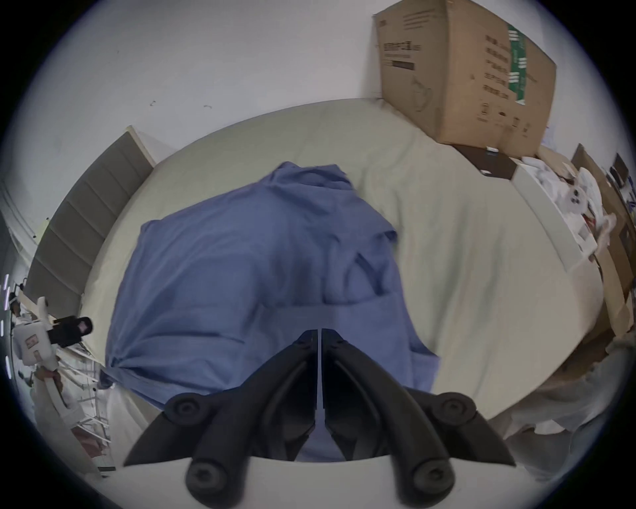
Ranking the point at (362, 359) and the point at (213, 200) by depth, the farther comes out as the point at (213, 200).
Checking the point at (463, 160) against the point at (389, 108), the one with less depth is the point at (463, 160).
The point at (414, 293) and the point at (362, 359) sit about 17.1 centimetres from each other.
